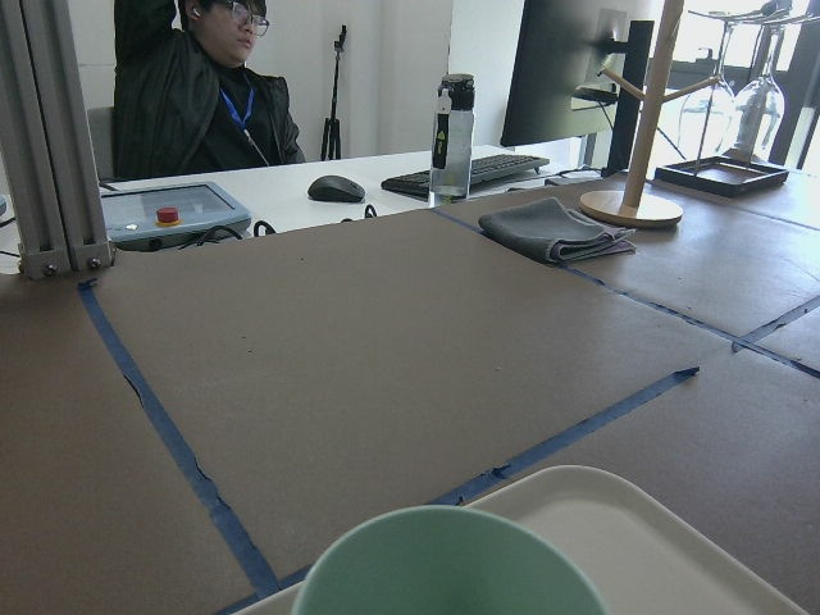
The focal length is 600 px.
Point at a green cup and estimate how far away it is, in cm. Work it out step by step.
Pixel: (423, 560)
Endpoints: (318, 560), (568, 560)
Span in the image = 568 − 318 = 250 px
Real span ≈ 7.3 cm
Depth = focal length × real span / span in the image = 600 × 7.3 / 250 = 17.5 cm
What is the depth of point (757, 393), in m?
0.39
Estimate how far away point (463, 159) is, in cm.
97.0
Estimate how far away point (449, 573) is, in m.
0.19
